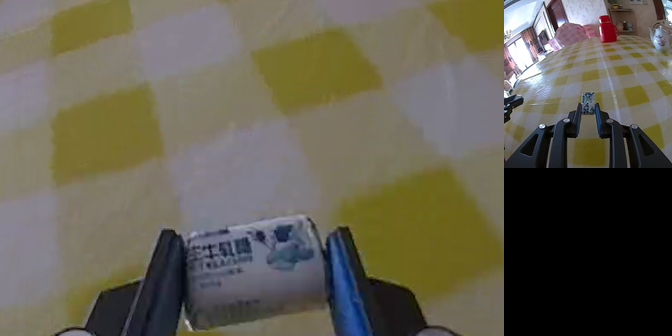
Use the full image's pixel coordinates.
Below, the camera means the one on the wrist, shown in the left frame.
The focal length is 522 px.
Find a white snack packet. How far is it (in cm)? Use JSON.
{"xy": [252, 269], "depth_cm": 11.8}
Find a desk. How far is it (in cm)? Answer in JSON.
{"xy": [309, 67], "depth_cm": 27.7}
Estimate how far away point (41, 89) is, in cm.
29.2
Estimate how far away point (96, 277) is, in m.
0.199
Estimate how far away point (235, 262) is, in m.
0.119
